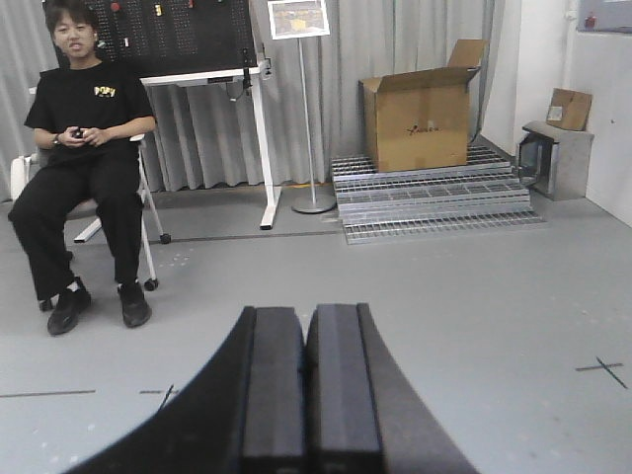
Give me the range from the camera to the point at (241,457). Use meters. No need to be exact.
around 0.07 meters
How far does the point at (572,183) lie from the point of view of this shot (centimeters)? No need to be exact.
around 266 centimeters
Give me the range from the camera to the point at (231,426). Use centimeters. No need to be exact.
around 7 centimeters
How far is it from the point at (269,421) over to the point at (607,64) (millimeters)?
around 2840 millimeters
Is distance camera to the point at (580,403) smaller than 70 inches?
yes
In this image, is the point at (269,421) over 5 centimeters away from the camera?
yes
